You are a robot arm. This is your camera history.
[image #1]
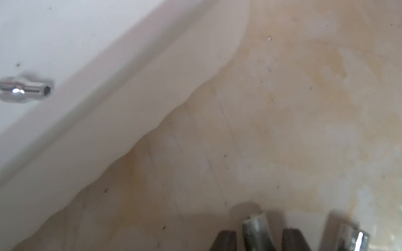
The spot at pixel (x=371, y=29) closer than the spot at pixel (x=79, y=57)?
yes
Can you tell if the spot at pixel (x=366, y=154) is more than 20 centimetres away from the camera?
no
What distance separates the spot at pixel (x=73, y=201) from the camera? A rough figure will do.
13 centimetres
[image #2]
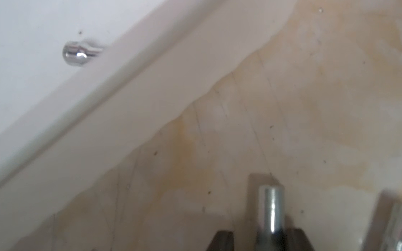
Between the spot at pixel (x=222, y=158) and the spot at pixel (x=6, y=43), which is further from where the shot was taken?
the spot at pixel (x=6, y=43)
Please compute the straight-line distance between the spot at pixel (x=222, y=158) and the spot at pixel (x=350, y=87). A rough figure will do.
6 centimetres
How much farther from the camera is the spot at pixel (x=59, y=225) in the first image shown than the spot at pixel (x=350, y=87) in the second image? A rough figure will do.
3 centimetres
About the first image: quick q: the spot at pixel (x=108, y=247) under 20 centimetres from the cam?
yes
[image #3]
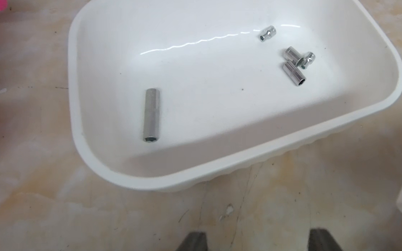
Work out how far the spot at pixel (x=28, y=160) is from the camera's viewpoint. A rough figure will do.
23 centimetres
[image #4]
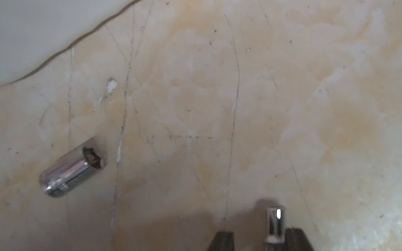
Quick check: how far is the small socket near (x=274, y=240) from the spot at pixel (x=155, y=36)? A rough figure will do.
11 centimetres
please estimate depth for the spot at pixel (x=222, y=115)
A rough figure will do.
12 centimetres
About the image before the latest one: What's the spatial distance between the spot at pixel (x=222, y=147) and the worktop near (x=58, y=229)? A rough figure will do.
13 centimetres
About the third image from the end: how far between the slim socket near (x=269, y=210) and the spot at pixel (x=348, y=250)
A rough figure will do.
3 centimetres
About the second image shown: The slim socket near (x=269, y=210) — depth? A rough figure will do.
9 centimetres
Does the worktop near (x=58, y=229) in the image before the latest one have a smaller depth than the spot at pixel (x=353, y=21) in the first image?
no
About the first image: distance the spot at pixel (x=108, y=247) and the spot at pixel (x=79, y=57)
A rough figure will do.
9 centimetres
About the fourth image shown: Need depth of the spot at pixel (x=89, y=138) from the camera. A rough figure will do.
14 centimetres
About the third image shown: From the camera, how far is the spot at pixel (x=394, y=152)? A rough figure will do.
20 centimetres
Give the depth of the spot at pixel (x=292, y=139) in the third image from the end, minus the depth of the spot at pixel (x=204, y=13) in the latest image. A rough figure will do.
-3 centimetres
